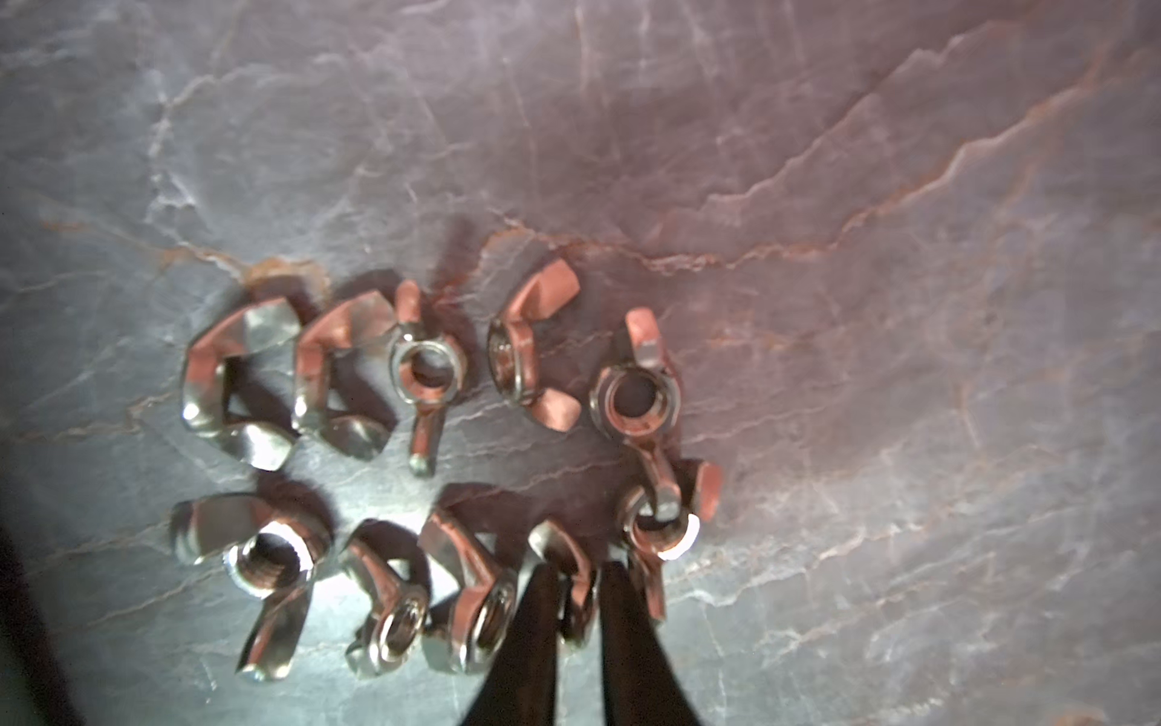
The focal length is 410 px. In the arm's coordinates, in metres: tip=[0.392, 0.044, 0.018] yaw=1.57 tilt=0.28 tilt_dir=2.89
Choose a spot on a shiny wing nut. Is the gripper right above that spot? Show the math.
Shiny wing nut: pixel (554, 546)
Spot straight below the gripper: (576, 589)
Gap right in the picture ≈ -0.005 m
Gap up in the picture ≈ 0.010 m
Picture right, in the arm's axes = (cos(yaw), sin(yaw)) = (cos(1.57), sin(1.57)) = (0.001, 1.000)
Picture up, in the arm's axes = (-sin(yaw), cos(yaw)) = (-1.000, 0.001)
Move = gap right × picture right + gap up × picture up = -0.005 × (0.001, 1.000) + 0.010 × (-1.000, 0.001) = (-0.010, -0.005) m
Goal = tip + move = (0.392, 0.044) + (-0.010, -0.005) = (0.382, 0.039) m
Distance to move = √((-0.010)² + (-0.005)²) = 0.011 m
Lined up (within 0.02 m)? 0.011 < 0.02, so yes
